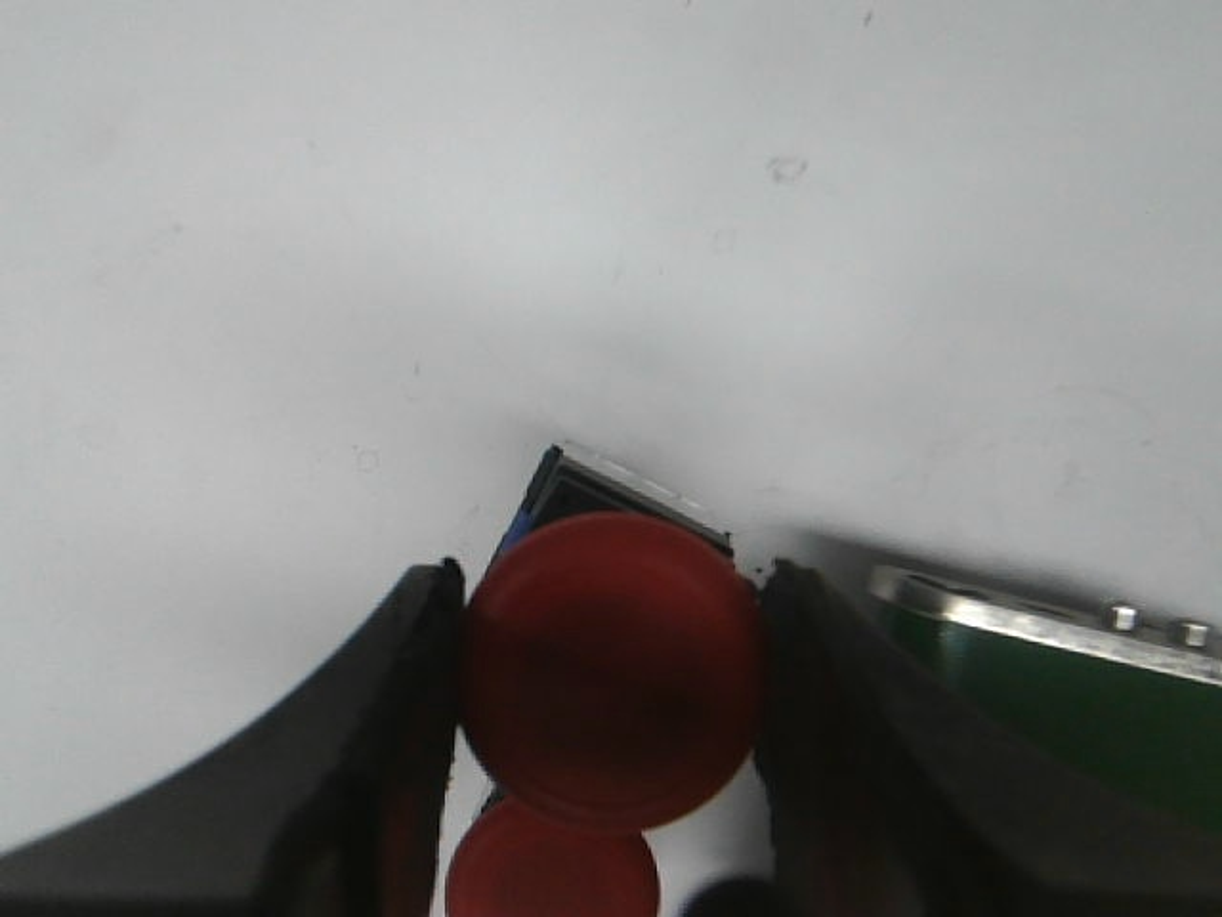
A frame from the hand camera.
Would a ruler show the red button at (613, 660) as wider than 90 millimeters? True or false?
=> False
